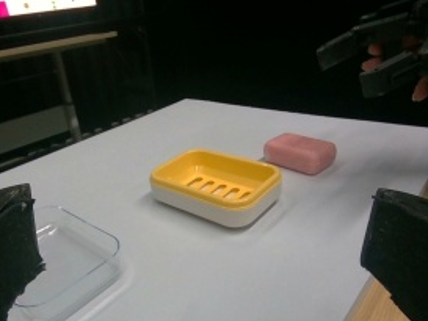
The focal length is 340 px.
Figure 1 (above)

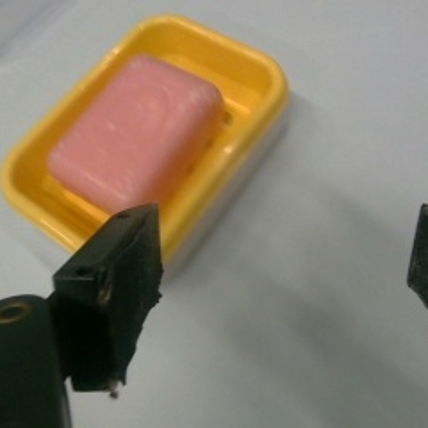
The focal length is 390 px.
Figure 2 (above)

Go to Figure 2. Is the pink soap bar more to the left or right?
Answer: Left.
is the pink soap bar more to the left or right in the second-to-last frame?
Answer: Right.
